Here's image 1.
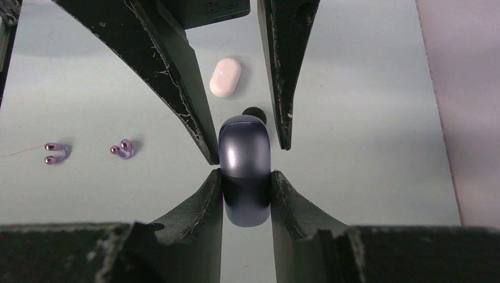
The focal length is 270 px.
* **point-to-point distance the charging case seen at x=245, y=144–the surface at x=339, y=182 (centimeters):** 33
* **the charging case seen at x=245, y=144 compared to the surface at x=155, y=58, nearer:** surface at x=155, y=58
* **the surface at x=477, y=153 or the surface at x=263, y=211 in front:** surface at x=263, y=211
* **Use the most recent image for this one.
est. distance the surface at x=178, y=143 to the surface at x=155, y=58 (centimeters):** 31
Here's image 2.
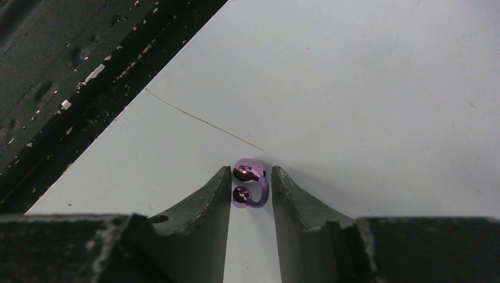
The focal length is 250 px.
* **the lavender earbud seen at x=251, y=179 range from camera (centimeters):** 14
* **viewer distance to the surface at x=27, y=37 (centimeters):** 13
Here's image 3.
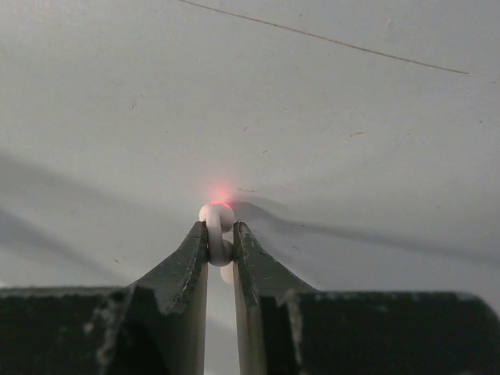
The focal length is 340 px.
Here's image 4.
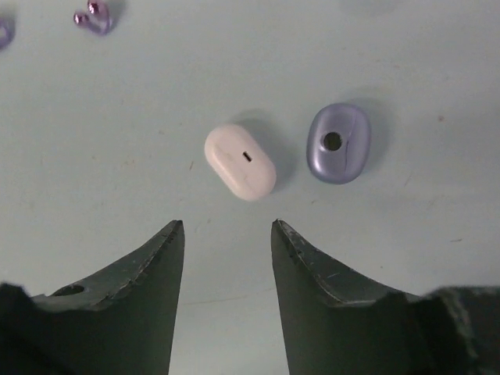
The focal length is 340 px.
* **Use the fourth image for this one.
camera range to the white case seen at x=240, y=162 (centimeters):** 26
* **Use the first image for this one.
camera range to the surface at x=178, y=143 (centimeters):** 40
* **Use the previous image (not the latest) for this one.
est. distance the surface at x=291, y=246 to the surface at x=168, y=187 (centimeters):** 7
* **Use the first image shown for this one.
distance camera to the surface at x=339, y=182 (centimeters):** 43
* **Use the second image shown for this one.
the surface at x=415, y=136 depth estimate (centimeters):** 15
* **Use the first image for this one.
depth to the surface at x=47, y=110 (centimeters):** 39
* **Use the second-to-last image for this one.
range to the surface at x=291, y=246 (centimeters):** 16
